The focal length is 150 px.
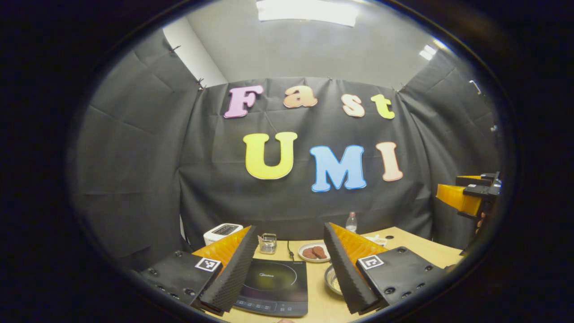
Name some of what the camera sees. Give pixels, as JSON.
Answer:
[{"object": "induction cooktop", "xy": [274, 287]}]

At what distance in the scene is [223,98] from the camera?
1015 millimetres

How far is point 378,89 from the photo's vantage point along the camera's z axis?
1.00m

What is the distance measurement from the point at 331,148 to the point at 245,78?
2340 millimetres

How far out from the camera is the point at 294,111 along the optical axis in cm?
97.3

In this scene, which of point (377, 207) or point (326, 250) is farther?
point (377, 207)

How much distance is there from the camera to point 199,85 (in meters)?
1.07

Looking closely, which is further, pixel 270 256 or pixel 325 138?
pixel 325 138

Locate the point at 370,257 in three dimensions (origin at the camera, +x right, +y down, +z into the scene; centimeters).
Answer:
(5.2, 6.7, 6.0)

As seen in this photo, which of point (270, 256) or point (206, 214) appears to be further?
point (206, 214)

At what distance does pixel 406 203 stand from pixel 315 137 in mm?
910

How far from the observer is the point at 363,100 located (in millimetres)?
976

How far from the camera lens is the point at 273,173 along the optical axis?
34.83 inches

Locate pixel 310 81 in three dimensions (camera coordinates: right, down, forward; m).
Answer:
(0.202, -0.799, 1.027)

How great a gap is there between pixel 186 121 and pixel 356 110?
55.27 inches

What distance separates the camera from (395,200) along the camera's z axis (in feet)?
2.56

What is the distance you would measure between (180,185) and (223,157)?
43.0cm

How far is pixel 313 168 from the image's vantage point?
2.911ft
